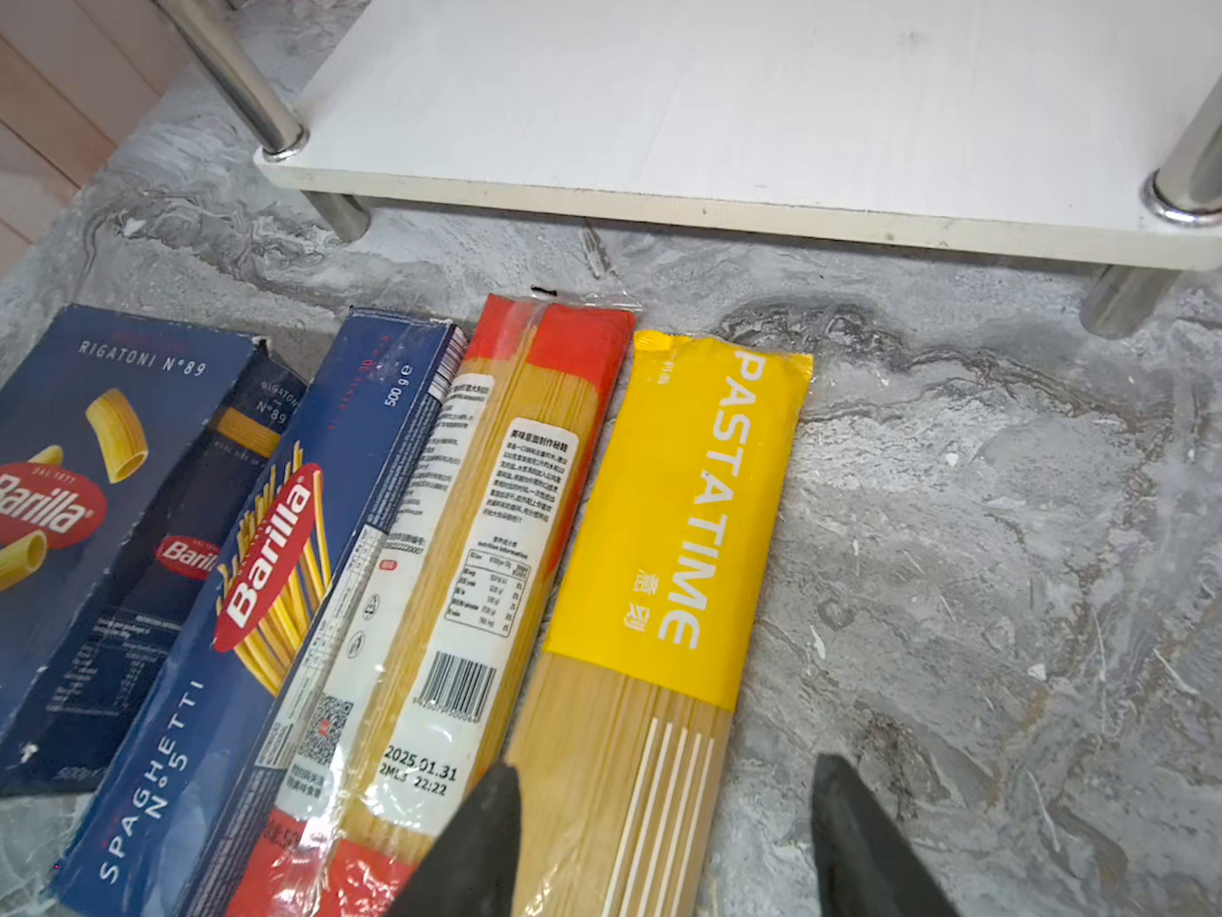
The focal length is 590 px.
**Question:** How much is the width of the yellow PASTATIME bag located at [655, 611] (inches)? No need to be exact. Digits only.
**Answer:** 3

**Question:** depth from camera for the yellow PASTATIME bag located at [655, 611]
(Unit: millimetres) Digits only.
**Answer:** 230

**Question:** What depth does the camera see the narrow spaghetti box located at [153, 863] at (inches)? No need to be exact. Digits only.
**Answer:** 8

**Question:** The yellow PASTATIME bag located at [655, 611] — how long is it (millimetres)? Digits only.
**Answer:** 146

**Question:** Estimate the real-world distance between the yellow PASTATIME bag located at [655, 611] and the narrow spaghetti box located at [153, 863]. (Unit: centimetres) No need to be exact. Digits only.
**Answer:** 20

